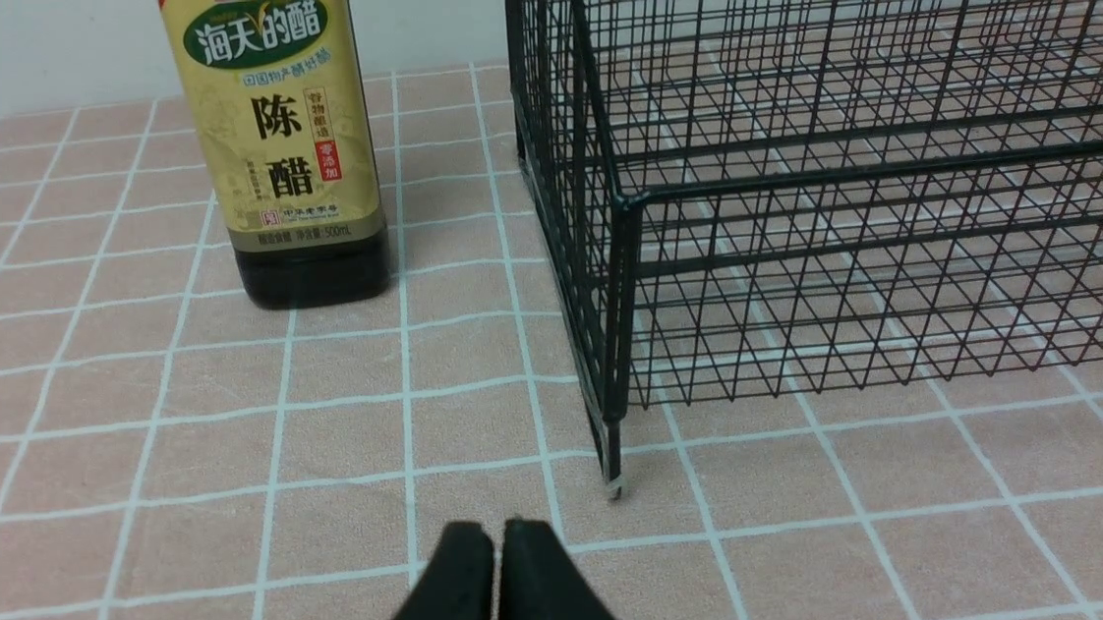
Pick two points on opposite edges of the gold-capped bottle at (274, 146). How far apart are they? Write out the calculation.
True size ≈ 6.0 cm
Edges: (205, 159), (370, 130)
Size in pixels = √((370 - 205)² + (159 - 130)²) = 168 px
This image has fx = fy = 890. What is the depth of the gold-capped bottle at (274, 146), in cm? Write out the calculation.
Distance = focal length × true size / size in pixels = 890 × 6.0 / 168 = 31.8 cm
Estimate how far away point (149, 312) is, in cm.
38.1
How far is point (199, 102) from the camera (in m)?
0.307
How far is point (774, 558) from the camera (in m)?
0.265
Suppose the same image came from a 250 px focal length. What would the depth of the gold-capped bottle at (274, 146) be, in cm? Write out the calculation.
Distance = focal length × true size / size in pixels = 250 × 6.0 / 168 = 8.9 cm
